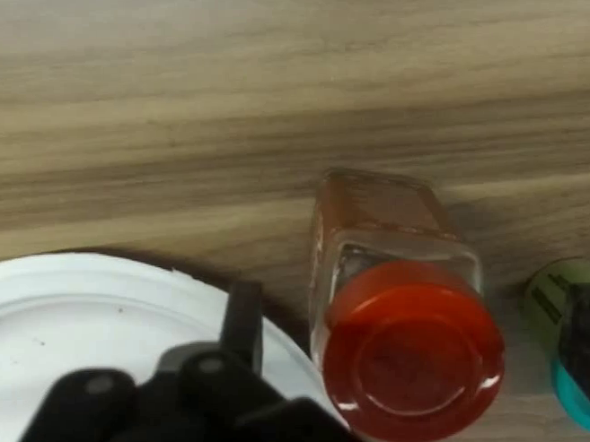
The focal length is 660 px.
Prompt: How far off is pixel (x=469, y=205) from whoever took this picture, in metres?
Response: 0.253 m

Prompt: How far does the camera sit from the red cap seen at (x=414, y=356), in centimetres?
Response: 15.4 cm

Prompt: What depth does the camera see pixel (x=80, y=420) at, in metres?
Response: 0.101 m

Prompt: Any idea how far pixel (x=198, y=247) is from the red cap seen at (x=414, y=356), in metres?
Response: 0.126 m

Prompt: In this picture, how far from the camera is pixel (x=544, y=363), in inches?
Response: 10.8 in

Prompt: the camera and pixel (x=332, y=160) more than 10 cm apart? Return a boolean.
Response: true

